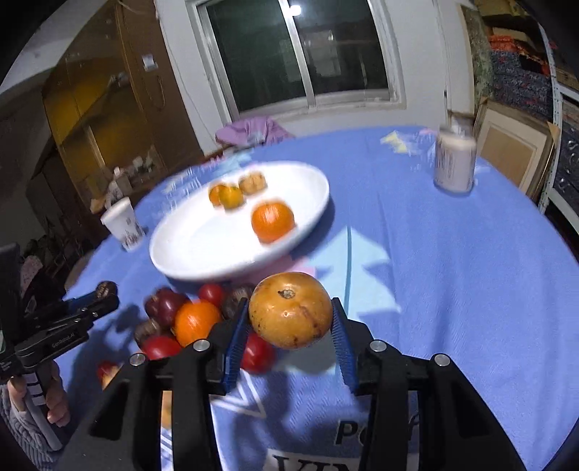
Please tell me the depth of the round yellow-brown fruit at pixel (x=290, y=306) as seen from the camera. about 100 millimetres
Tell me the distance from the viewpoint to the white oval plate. about 291 millimetres
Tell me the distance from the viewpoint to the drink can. about 206 millimetres
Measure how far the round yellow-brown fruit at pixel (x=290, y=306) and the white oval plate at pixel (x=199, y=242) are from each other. about 231 millimetres
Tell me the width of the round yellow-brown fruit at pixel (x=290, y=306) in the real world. about 41 millimetres
